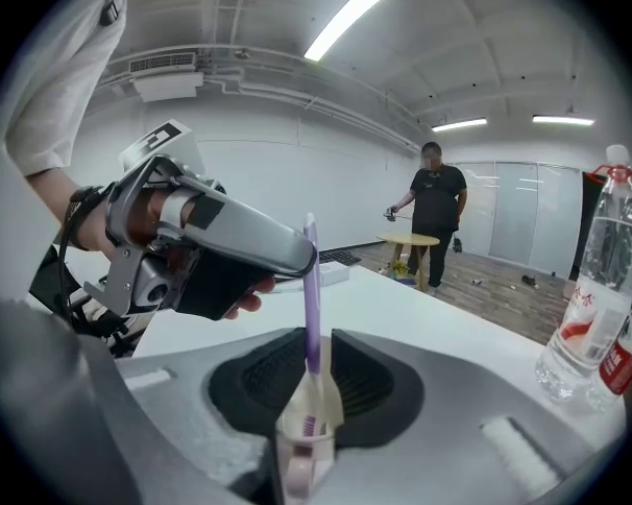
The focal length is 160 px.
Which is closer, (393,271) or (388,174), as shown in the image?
(393,271)

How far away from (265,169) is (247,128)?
2.447 feet

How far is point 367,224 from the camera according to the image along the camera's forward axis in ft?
11.82

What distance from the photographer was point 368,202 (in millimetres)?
3463

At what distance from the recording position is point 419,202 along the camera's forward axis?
1.39m

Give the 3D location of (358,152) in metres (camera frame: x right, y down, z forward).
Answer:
(0.910, -2.172, 3.017)

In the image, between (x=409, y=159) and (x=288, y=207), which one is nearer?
(x=288, y=207)

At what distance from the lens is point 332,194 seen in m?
3.00

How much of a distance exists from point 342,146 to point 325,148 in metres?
0.41

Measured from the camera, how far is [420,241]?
3.610 ft

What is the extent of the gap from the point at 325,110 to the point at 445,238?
267.5cm

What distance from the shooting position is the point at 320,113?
244.4 centimetres

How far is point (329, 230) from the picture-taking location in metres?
3.16

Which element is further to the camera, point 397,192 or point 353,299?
point 397,192

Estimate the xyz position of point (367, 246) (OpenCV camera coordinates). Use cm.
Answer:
(125.8, -14.2, 370.0)

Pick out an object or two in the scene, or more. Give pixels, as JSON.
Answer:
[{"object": "purple toothbrush", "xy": [311, 297]}]

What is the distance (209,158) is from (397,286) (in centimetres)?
283.3

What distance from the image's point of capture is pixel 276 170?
7.967 feet
